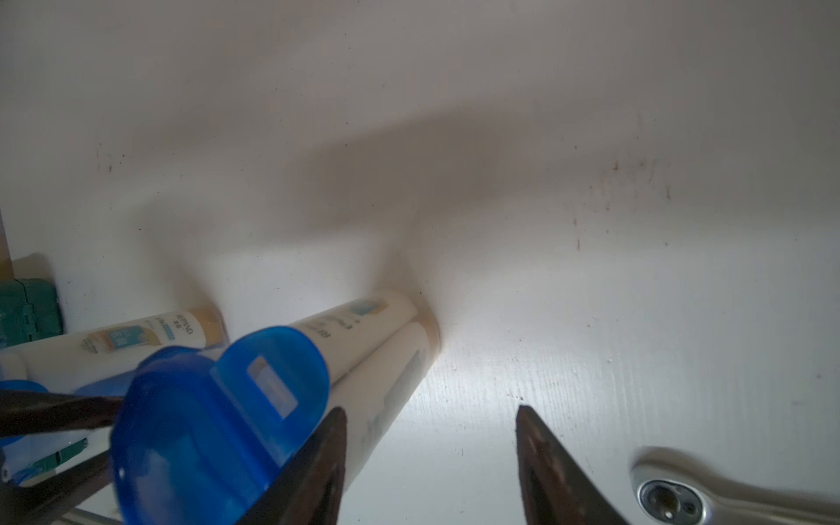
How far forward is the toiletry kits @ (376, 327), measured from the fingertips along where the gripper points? 74 millimeters
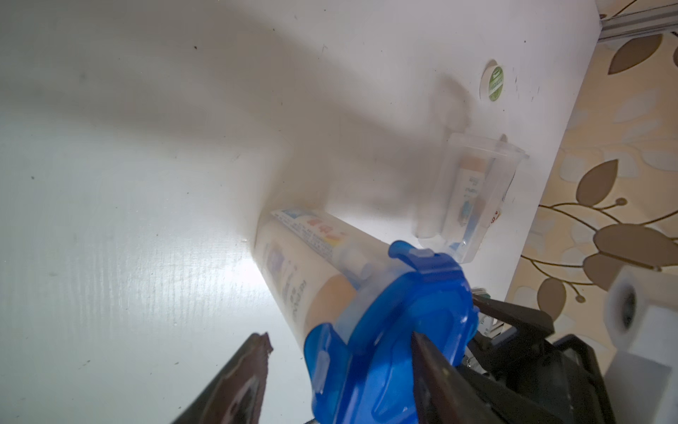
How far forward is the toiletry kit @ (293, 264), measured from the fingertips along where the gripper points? 49 millimeters
